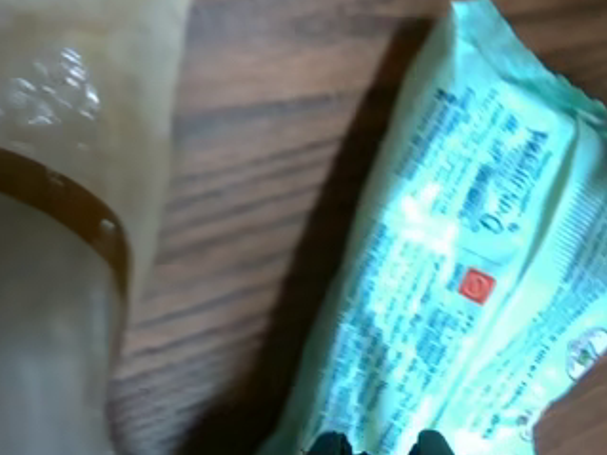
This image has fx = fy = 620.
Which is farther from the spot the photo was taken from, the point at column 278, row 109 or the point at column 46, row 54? the point at column 278, row 109
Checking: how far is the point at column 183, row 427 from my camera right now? 0.132 m
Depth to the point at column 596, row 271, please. 0.113 m
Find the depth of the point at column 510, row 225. 0.108 m
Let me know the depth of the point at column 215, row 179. 0.123 m
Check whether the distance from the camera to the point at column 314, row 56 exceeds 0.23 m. no
